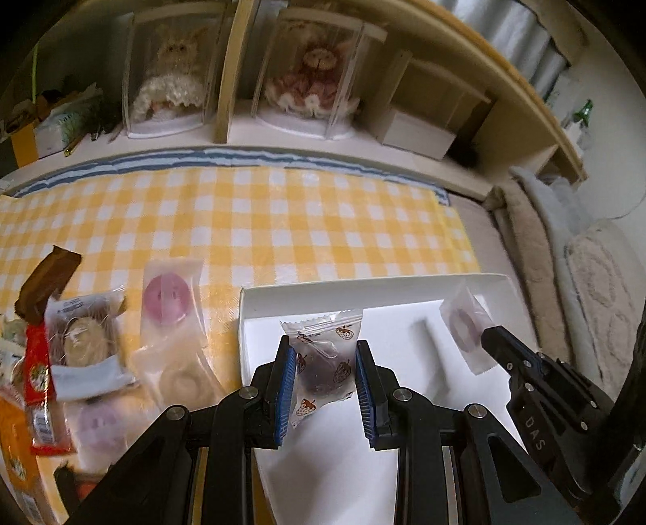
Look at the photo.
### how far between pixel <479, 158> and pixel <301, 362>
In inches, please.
Best guess: 30 inches.

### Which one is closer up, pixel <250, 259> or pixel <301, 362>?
I'd say pixel <301, 362>.

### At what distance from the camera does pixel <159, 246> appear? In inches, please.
Around 8 inches.

